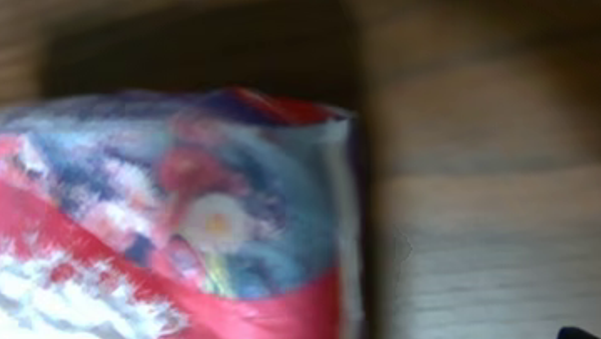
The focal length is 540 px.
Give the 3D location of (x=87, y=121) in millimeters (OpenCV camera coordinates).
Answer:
(-51, -12, 128)

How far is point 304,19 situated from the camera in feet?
0.51

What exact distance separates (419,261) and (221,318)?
0.209 ft

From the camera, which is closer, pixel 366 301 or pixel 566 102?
pixel 566 102

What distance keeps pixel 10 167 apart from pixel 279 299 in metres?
0.08

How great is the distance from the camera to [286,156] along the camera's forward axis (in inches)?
4.52

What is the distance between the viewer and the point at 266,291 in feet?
0.38

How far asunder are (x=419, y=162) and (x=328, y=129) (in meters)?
0.04

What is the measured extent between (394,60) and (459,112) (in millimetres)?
22

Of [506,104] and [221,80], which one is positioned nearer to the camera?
[506,104]

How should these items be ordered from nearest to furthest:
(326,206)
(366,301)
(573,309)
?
(326,206), (573,309), (366,301)

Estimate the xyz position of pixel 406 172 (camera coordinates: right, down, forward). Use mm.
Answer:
(29, 1, 152)

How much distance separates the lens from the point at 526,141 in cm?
13.9

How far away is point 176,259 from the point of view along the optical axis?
119mm

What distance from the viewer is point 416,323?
0.519 ft

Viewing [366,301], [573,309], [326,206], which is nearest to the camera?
[326,206]

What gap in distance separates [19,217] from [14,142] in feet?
0.06

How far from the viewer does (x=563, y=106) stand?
135 millimetres

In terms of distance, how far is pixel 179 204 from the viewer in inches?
4.61

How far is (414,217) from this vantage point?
6.03 inches

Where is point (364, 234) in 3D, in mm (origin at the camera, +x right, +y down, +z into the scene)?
(19, 19, 160)

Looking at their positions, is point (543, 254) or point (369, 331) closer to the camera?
point (543, 254)
